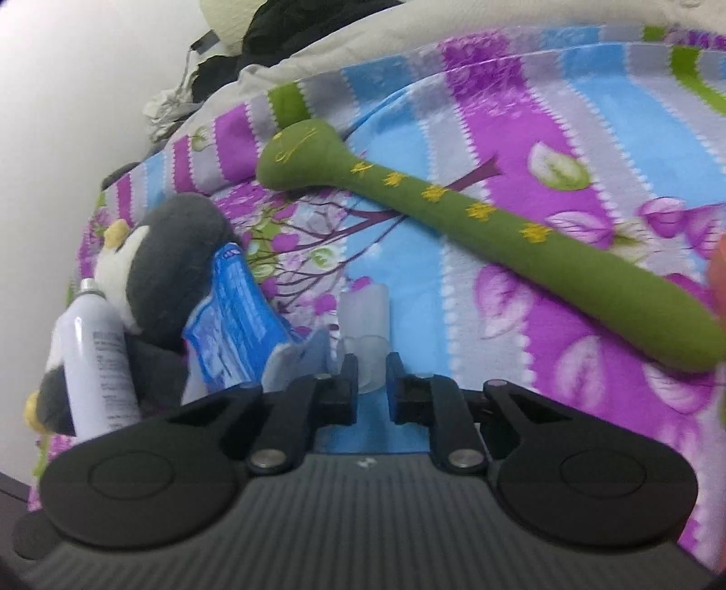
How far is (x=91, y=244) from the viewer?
0.59 meters

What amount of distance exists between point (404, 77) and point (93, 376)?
412 mm

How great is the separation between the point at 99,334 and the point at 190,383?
0.277 ft

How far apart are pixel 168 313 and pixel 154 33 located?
2031 mm

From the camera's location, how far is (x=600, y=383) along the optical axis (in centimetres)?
13.0

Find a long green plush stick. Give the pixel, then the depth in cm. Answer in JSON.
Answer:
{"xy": [490, 226], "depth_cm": 18.4}

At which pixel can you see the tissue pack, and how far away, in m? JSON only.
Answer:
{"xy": [231, 317], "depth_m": 0.161}

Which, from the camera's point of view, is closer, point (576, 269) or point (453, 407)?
point (453, 407)

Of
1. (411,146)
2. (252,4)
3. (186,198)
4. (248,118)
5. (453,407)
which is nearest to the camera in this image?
(453,407)

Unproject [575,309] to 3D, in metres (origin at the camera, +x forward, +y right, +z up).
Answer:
(0.153, 0.109, -0.014)

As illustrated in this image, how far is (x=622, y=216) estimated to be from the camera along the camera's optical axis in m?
0.16

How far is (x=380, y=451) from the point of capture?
15.7 cm

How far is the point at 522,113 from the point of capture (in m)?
0.25

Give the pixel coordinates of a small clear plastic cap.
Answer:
(363, 327)

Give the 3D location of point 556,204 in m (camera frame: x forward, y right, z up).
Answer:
(0.186, 0.121, 0.050)

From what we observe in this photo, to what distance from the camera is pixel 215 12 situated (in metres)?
1.18

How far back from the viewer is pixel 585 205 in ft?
0.59

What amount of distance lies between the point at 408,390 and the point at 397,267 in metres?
0.13

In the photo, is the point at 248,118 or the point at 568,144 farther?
the point at 248,118

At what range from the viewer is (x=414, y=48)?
1.024ft
